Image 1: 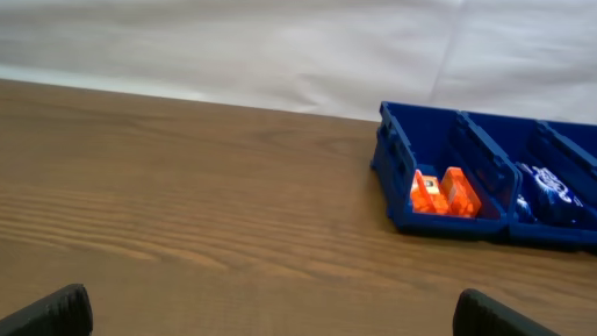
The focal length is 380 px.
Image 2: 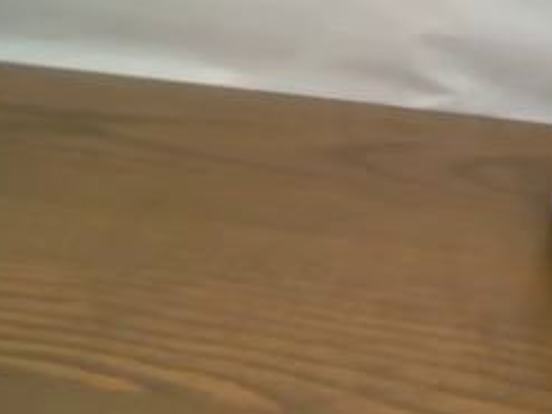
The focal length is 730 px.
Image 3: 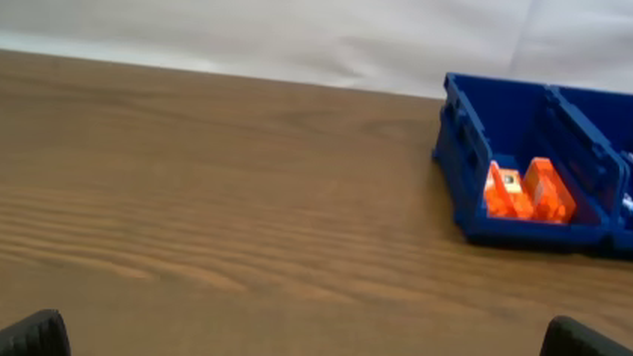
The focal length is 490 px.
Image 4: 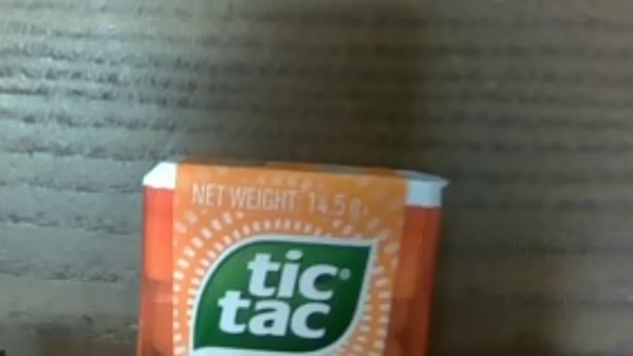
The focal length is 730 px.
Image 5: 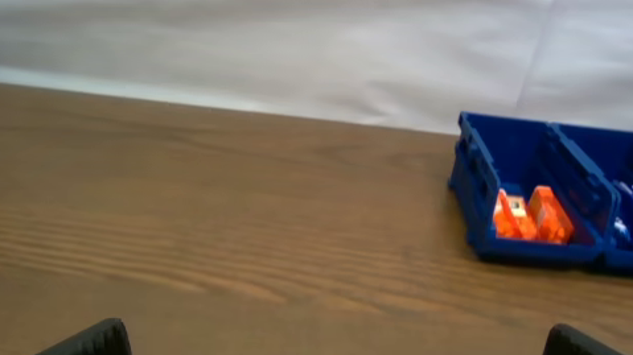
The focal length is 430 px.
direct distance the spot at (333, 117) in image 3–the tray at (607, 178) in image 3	0.274 m
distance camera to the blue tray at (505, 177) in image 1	0.368 m
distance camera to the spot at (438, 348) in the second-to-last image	0.110 m
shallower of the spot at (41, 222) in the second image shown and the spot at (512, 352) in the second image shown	The spot at (512, 352) in the second image shown
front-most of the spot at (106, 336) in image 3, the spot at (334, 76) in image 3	The spot at (106, 336) in image 3
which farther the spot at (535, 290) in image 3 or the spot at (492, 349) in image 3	The spot at (535, 290) in image 3
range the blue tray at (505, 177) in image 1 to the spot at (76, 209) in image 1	0.412 m
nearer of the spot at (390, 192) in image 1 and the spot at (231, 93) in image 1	The spot at (390, 192) in image 1
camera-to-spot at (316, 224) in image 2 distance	0.448 m
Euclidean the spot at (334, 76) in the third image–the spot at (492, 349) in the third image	0.375 m
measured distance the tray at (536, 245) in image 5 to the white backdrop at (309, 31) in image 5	0.363 m
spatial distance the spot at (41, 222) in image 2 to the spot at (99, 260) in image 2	0.055 m
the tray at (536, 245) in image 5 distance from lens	0.348 m
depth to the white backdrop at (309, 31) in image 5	0.544 m
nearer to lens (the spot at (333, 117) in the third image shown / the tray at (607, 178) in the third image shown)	The tray at (607, 178) in the third image shown
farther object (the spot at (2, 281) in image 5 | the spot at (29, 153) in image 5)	The spot at (29, 153) in image 5
